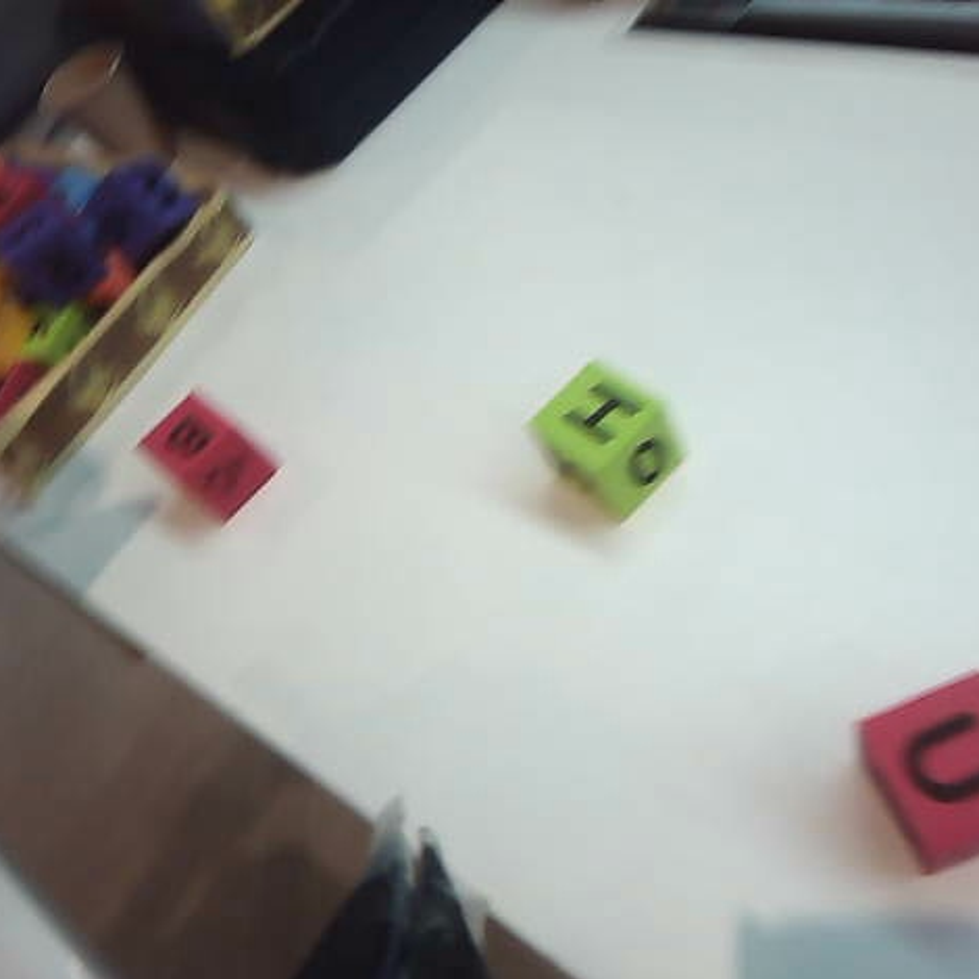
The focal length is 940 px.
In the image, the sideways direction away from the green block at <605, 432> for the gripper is left.
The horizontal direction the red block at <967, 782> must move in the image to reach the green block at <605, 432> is left.
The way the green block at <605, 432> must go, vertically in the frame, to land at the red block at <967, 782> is down.
